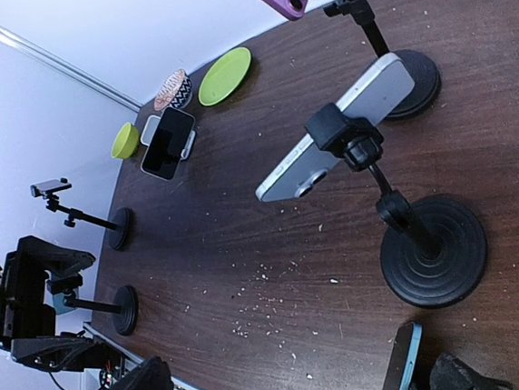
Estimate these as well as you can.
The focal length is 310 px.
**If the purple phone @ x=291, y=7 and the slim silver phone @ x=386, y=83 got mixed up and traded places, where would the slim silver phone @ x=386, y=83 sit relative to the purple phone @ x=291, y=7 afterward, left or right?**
Left.

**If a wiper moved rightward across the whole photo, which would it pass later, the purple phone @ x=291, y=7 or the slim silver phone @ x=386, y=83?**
The slim silver phone.

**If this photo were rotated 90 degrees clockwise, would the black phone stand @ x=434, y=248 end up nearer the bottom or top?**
Bottom.

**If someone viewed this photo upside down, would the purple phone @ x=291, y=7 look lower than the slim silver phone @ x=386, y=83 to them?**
Yes.

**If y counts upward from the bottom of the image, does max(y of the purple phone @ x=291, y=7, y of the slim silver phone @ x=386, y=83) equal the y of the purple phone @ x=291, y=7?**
Yes.

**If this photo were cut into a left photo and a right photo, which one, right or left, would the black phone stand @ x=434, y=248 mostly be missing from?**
Left.

